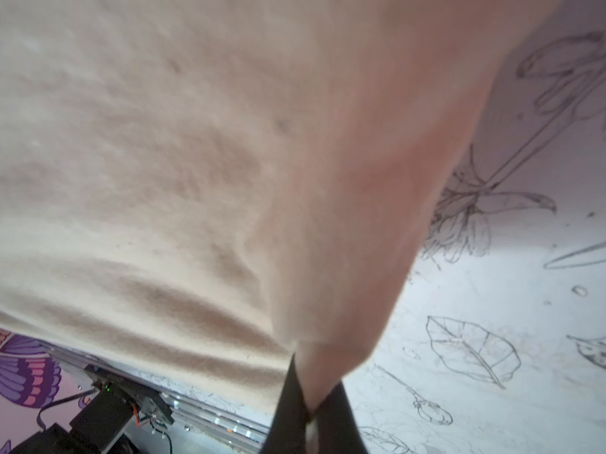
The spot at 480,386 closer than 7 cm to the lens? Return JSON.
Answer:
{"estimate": false}
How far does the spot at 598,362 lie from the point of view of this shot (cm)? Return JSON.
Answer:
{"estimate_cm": 9.5}
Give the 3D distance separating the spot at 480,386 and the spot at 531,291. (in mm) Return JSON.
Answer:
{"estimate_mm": 62}
